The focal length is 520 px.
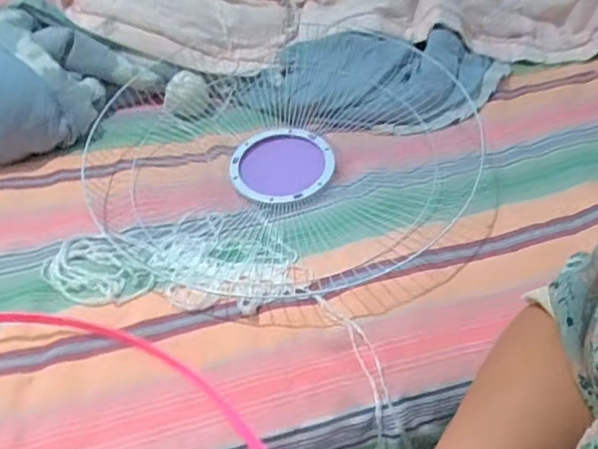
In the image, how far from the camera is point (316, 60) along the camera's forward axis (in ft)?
2.348

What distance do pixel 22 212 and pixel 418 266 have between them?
440 mm

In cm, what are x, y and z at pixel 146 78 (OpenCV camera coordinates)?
(-21.7, -20.6, 73.3)

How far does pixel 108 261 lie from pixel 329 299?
0.221m

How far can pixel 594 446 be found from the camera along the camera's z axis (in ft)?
0.819

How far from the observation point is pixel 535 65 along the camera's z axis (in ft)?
2.685

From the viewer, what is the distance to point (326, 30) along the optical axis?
73.4 centimetres

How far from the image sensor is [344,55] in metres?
0.716

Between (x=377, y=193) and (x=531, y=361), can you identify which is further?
(x=377, y=193)

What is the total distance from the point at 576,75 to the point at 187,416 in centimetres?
74.6

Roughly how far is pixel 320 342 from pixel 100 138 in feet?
1.379

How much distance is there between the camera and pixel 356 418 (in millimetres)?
422

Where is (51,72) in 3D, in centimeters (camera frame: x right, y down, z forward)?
(-30.5, -18.7, 63.1)

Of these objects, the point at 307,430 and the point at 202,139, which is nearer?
the point at 307,430

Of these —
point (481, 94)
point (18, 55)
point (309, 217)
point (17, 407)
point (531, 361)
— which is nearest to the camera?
point (531, 361)

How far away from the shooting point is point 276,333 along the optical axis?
456 millimetres

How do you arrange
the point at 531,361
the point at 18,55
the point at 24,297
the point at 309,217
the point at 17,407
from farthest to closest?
the point at 18,55
the point at 309,217
the point at 24,297
the point at 17,407
the point at 531,361

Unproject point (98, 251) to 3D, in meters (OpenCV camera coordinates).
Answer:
(-0.203, 0.028, 0.523)

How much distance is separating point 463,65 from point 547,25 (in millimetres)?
235

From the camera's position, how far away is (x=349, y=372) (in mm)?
438

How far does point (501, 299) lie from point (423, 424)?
0.440ft

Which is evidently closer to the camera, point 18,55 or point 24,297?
point 24,297

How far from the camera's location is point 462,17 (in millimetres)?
796
